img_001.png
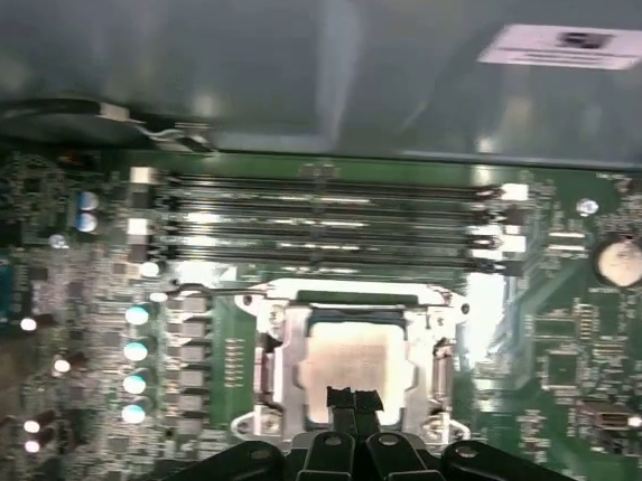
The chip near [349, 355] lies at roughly 187 millimeters from the camera.
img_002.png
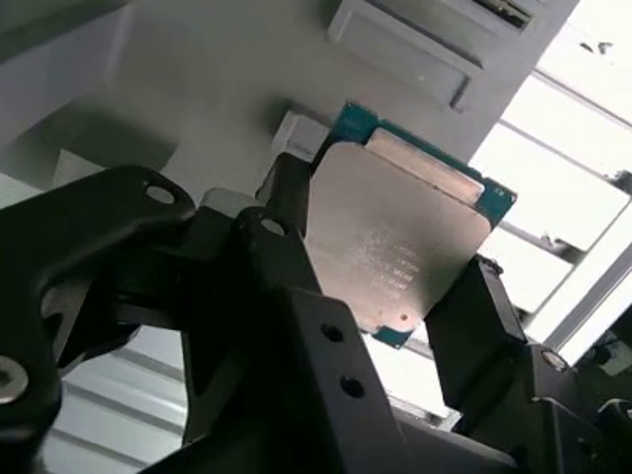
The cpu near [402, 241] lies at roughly 143 millimeters from the camera.
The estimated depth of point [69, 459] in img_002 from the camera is 371 millimeters.
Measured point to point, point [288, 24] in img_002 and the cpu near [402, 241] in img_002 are 124 millimeters apart.
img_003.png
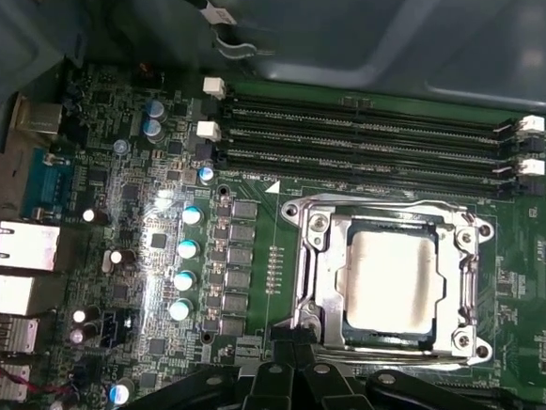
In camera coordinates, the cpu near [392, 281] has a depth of 168 millimeters.
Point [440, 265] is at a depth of 171 millimeters.
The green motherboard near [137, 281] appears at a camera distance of 169 millimeters.
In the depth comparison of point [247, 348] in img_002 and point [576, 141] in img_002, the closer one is point [247, 348] in img_002.
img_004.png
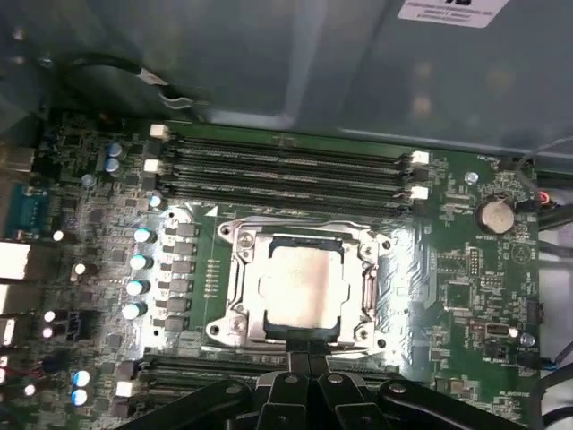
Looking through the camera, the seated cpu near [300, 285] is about 198 millimeters away.
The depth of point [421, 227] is 216 millimeters.
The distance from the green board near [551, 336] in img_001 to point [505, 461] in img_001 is 110 millimeters.
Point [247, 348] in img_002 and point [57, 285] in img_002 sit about 27 millimeters from each other.
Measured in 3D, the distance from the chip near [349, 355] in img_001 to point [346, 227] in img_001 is 55 millimeters.
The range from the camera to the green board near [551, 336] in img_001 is 196 millimeters.
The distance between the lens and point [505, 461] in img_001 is 104 millimeters.
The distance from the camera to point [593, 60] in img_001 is 88 millimeters.
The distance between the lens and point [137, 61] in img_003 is 177 millimeters.
